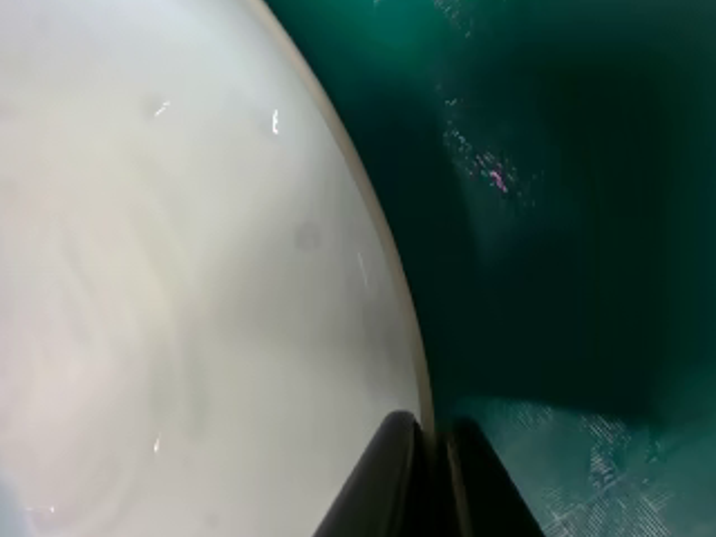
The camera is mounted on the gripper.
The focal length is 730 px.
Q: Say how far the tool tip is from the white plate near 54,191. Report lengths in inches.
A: 3.0
